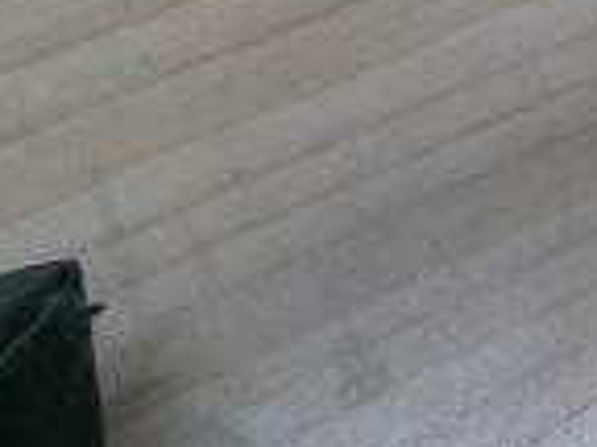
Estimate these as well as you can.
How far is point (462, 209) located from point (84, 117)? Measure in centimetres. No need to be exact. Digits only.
5
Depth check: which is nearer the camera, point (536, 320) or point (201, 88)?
point (536, 320)
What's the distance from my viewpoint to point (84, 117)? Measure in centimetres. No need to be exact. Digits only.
12
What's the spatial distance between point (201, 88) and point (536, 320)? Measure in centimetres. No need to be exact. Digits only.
5
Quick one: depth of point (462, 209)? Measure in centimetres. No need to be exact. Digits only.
11
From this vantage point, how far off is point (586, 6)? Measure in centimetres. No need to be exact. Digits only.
12
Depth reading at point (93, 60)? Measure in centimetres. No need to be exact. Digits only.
12
